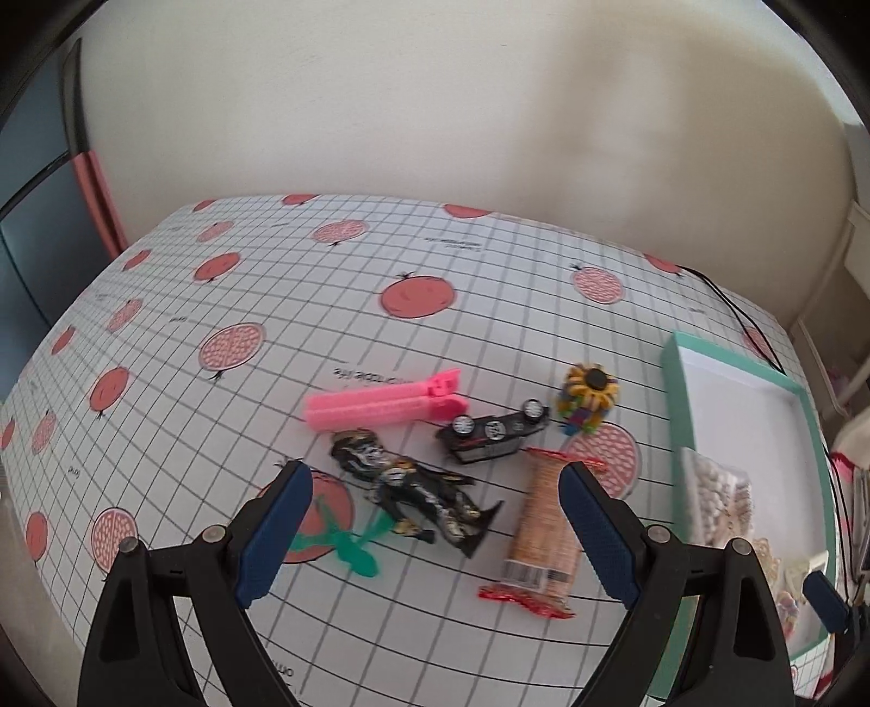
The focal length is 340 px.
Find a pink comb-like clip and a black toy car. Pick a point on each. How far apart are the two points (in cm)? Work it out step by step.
Pink comb-like clip: pixel (430, 398), depth ≈ 21.0 cm
Black toy car: pixel (469, 438), depth ≈ 18.7 cm
Difference in the image plane ≈ 3.1 cm
Depth difference = 21.0 - 18.7 = 2.3 cm
Straight-line distance = √(difference in the image plane² + depth difference²) = √(3.1² + 2.3²) = 3.9 cm
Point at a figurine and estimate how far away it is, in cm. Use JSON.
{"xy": [400, 479], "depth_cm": 17.0}
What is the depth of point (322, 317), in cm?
29.2
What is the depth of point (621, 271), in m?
0.35
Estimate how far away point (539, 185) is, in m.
0.42
